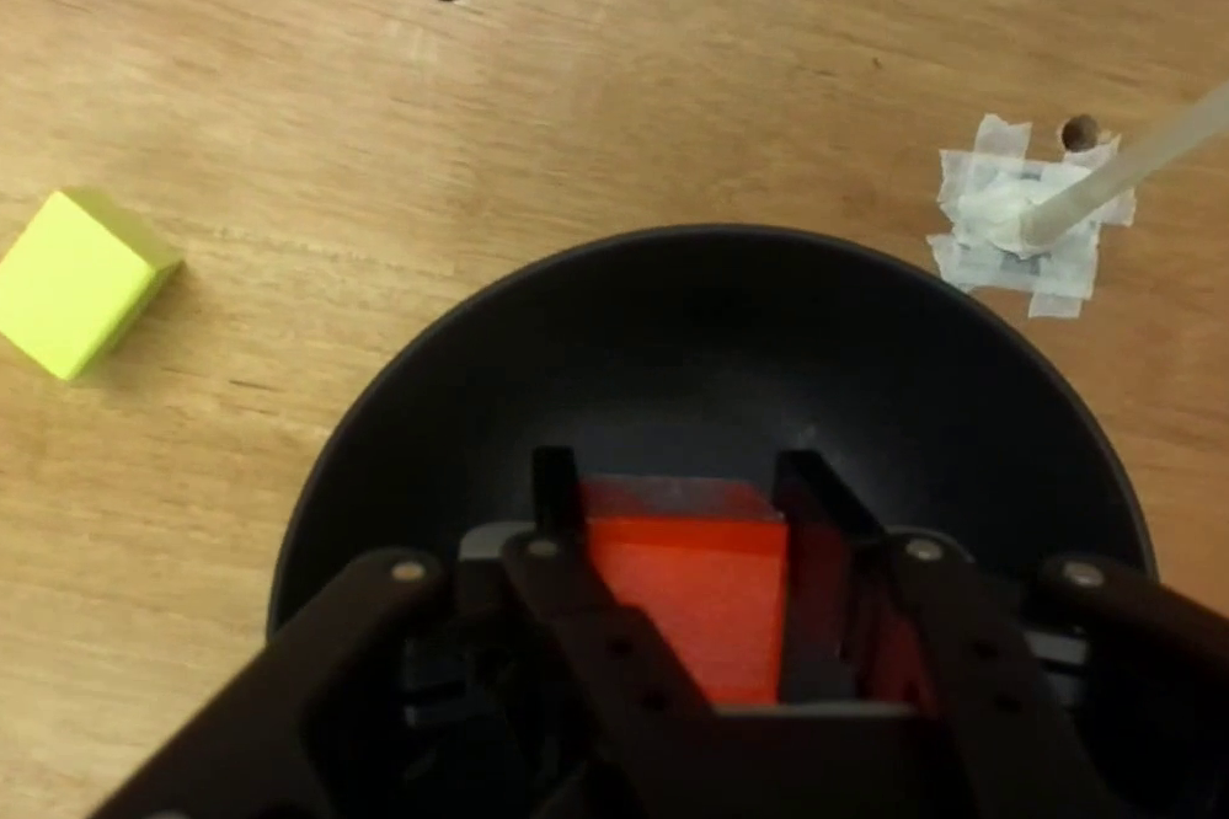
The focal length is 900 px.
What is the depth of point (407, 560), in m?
0.119
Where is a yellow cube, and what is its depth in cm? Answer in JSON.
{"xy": [87, 265], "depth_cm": 20.2}
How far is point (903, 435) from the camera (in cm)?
21.0
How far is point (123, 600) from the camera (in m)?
0.240
